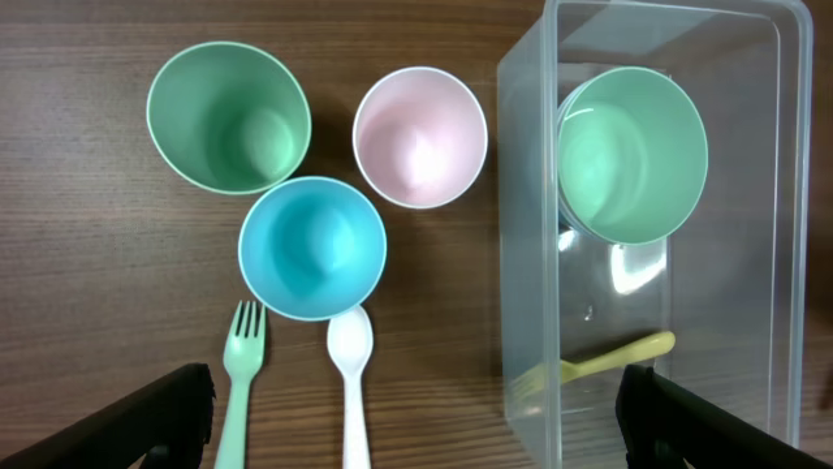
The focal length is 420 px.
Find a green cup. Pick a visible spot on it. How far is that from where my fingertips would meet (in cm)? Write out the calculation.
Where the fingertips would meet: pixel (413, 385), depth ≈ 9.5 cm
Green cup: pixel (631, 130), depth ≈ 32.8 cm
Forward = object depth - fingertip depth = 32.8 - 9.5 = 23.3 cm
Right of the fingertips ≈ 16.8 cm
Down from the fingertips ≈ -11.5 cm
Total distance = √(forward² + right² + down²) = √(23.3² + 16.8² + (-11.5)²) = 30.9 cm
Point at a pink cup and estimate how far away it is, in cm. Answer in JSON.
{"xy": [421, 134], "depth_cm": 31.0}
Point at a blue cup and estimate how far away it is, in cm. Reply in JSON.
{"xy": [314, 240], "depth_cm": 30.0}
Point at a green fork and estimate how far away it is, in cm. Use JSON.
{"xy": [247, 332], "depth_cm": 29.4}
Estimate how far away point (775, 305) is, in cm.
29.1
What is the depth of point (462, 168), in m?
0.257
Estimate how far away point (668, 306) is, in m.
0.374
